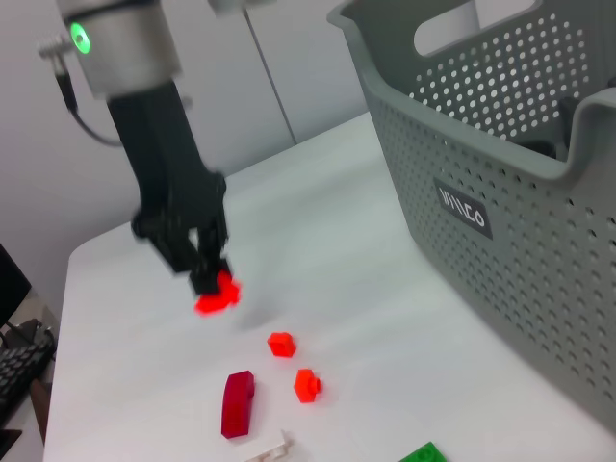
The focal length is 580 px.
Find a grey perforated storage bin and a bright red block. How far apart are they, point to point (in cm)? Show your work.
Grey perforated storage bin: pixel (514, 221), depth ≈ 27.2 cm
Bright red block: pixel (309, 385), depth ≈ 37.7 cm
Gap in the image plane ≈ 14.1 cm
Depth gap = 37.7 - 27.2 = 10.5 cm
Distance = √(gap in the image plane² + depth gap²) = √(14.1² + 10.5²) = 17.6 cm
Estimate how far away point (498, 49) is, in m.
0.473
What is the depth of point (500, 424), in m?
0.320
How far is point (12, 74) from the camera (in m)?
0.650
